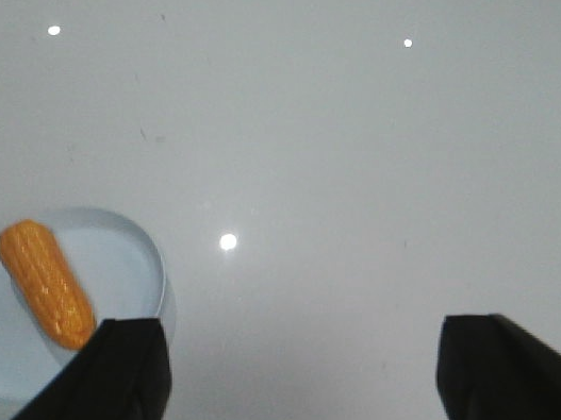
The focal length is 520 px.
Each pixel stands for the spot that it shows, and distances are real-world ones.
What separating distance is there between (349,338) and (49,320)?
23.5cm

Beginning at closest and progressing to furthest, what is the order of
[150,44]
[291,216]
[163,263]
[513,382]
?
[513,382]
[163,263]
[291,216]
[150,44]

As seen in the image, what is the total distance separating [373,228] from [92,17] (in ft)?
1.537

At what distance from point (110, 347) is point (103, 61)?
60.4cm

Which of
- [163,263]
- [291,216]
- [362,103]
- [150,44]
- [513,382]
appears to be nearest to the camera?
[513,382]

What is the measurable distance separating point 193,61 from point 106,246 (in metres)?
0.261

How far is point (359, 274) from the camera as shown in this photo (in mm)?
456

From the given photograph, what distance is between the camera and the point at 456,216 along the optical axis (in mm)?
486

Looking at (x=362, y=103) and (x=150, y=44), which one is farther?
(x=150, y=44)

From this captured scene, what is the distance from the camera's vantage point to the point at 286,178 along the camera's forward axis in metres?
0.521

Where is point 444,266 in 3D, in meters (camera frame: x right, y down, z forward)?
(0.143, 0.049, 0.457)

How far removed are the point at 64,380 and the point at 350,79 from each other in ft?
1.811

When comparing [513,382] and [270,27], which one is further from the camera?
[270,27]

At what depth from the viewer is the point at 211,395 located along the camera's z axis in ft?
1.328

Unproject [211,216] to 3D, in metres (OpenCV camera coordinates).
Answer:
(-0.066, 0.006, 0.500)

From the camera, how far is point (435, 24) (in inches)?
25.49

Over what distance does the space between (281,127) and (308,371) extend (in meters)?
0.263

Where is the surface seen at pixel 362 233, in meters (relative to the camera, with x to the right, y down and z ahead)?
(0.075, 0.022, 0.480)

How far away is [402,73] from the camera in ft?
1.964

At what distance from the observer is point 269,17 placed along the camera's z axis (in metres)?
0.672

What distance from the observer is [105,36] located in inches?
26.09

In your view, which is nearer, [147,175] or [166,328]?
[166,328]

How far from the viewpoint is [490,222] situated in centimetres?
47.9
